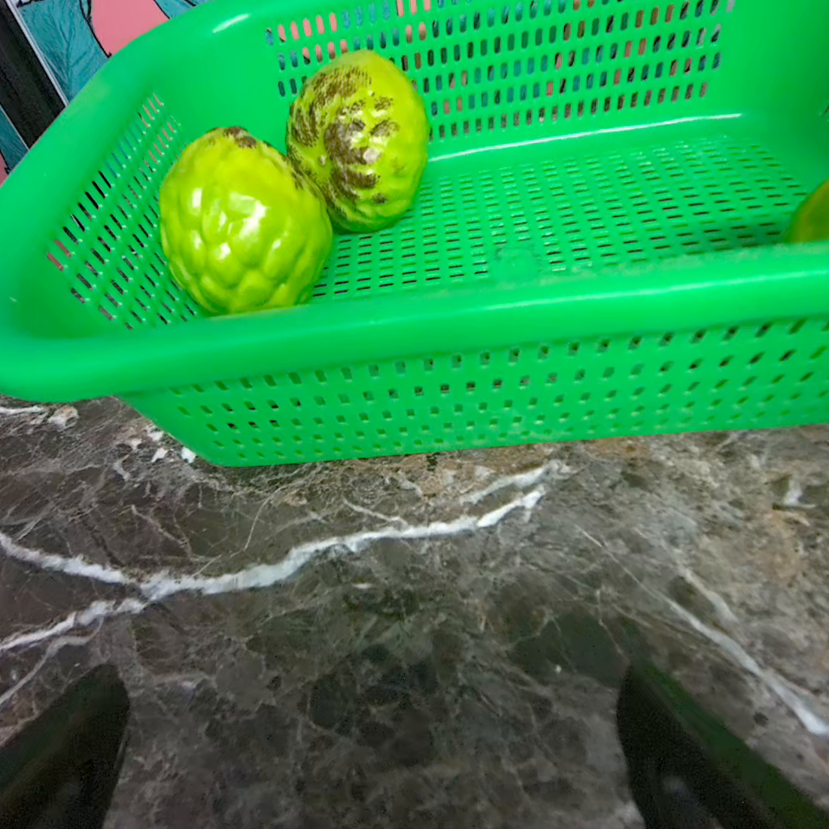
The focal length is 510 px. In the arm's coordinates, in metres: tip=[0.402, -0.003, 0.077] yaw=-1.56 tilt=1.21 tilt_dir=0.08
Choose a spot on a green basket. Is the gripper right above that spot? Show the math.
Green basket: at (584, 294)
Going straight down, the gripper lands at: (408, 753)
Gap right in the picture ≈ 0.053 m
Gap up in the picture ≈ 0.062 m
Picture right, in the arm's axes = (cos(yaw), sin(yaw)) = (cos(-1.56), sin(-1.56)) = (0.011, -1.000)
Picture up, in the arm's axes = (-sin(yaw), cos(yaw)) = (1.000, 0.011)
Move = gap right × picture right + gap up × picture up = 0.053 × (0.011, -1.000) + 0.062 × (1.000, 0.011) = (0.063, -0.052) m
New position = tip + move = (0.402, -0.003) + (0.063, -0.052) = (0.465, -0.055) m
Length of the move = √(0.063² + (-0.052)²) = 0.082 m
Lined up (within 0.02 m)? 0.082 ≥ 0.02, so no
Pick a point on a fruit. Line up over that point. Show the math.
Fruit: at (247, 235)
Going straight down, the gripper lands at: (408, 753)
Gap right in the picture ≈ -0.045 m
Gap up in the picture ≈ 0.148 m
Picture right, in the arm's axes = (cos(yaw), sin(yaw)) = (cos(-1.56), sin(-1.56)) = (0.011, -1.000)
Picture up, in the arm's axes = (-sin(yaw), cos(yaw)) = (1.000, 0.011)
Move = gap right × picture right + gap up × picture up = -0.045 × (0.011, -1.000) + 0.148 × (1.000, 0.011) = (0.148, 0.047) m
New position = tip + move = (0.402, -0.003) + (0.148, 0.047) = (0.550, 0.044) m
Length of the move = √(0.148² + 0.047²) = 0.155 m
Lined up before the move (within 0.02 m)? 0.155 ≥ 0.02, so no
